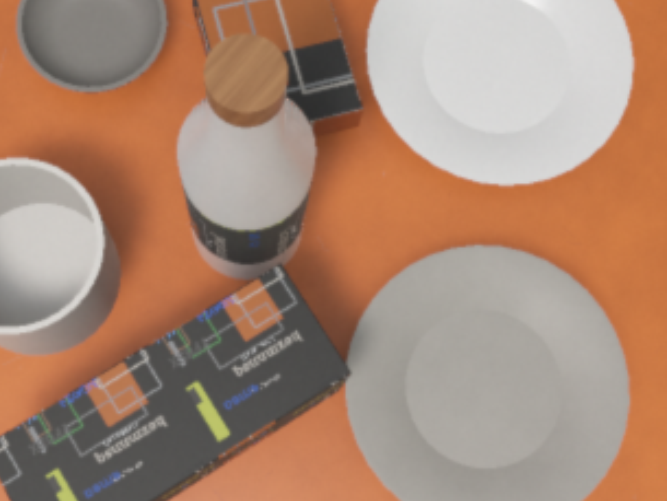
Input: The bottle at <246, 160> vs the plate at <499, 57>, which is nearer the lens?
Output: The bottle
Input: Pixel <296, 82> vs pixel <141, 416>, which is nearer the lens?
Output: Pixel <141, 416>
Input: Pixel <582, 18> vs pixel <241, 405>, which is nearer the lens?
Output: Pixel <241, 405>
Input: Pixel <116, 447> vs pixel <224, 488>, which is nearer the lens?
Output: Pixel <116, 447>
Input: How far into the scene is the box at <167, 416>, counting from the camera? Roughly is fine.
Output: About 536 mm
Input: How far is pixel <173, 405> from me, looking through this camera? Roughly is fine.
Output: About 537 mm
